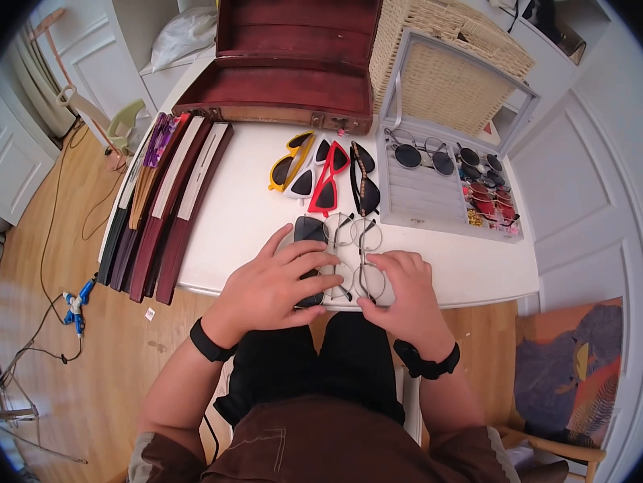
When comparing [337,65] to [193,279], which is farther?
[337,65]

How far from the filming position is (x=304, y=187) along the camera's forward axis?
39.2 centimetres

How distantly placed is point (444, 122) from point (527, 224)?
12.18 inches

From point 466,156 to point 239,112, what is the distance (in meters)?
0.46

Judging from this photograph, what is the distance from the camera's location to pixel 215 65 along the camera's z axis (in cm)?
44.5

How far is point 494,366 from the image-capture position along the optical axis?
3.315 feet

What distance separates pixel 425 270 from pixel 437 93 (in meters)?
0.36

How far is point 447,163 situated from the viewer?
416 millimetres

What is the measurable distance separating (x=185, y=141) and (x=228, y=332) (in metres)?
0.31

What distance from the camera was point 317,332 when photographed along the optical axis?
594mm

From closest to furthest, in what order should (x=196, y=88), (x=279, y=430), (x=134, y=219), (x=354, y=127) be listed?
(x=279, y=430)
(x=134, y=219)
(x=354, y=127)
(x=196, y=88)

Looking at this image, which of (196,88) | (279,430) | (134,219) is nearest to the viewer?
(279,430)

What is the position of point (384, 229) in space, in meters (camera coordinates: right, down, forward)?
(0.099, -0.019, 0.383)

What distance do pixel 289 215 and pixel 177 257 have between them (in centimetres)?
18.4

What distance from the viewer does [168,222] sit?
0.33m

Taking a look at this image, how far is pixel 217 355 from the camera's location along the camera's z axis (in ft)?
0.86

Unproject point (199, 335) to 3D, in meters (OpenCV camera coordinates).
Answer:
(-0.157, 0.118, 0.272)

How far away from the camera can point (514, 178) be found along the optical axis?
18.38 inches

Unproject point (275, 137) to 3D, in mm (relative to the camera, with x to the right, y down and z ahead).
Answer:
(-86, -193, 423)

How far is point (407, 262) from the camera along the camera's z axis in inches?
12.70

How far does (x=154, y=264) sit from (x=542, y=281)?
1.69m

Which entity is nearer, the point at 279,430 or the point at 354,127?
the point at 279,430

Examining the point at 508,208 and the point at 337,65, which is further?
the point at 337,65
